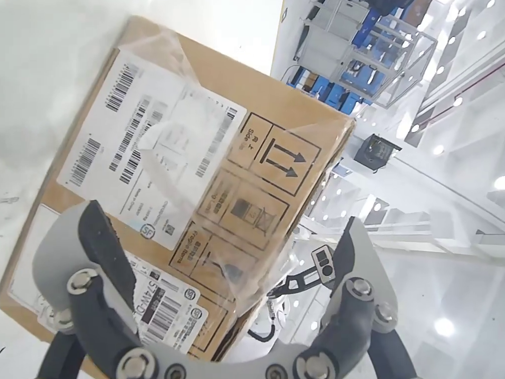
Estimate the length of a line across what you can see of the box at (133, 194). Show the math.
Physical size ≈ 16.1 cm
Endpoints: (58, 154), (270, 267)
Apparent size = √((270 - 58)² + (267 - 154)²) = 240 px
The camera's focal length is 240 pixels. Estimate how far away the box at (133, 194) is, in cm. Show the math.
Distance = focal length × physical size / apparent size = 240 × 16.1 / 240 = 16.1 cm
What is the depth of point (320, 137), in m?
0.141
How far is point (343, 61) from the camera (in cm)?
381.3
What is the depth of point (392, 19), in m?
3.464
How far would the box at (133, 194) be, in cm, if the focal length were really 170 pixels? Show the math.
Distance = focal length × physical size / apparent size = 170 × 16.1 / 240 = 11.4 cm
